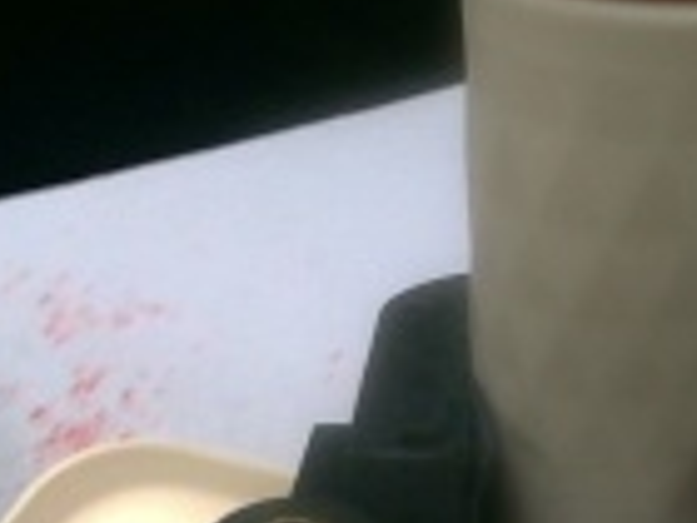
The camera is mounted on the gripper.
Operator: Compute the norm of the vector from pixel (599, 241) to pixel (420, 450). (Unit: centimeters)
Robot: 2.0 cm
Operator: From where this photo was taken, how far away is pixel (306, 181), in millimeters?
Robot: 540 mm
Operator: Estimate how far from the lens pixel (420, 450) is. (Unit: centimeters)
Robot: 7.6 cm
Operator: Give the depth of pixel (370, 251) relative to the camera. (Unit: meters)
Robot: 0.481 m
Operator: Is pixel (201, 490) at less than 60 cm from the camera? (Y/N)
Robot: Y
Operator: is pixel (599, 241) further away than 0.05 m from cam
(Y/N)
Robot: Y
